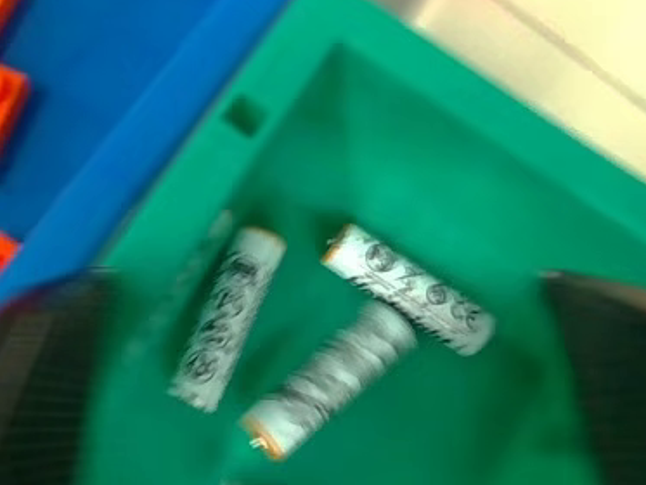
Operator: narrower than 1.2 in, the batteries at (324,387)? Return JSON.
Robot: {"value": true}
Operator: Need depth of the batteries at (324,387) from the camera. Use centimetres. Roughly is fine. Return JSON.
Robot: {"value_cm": 18}
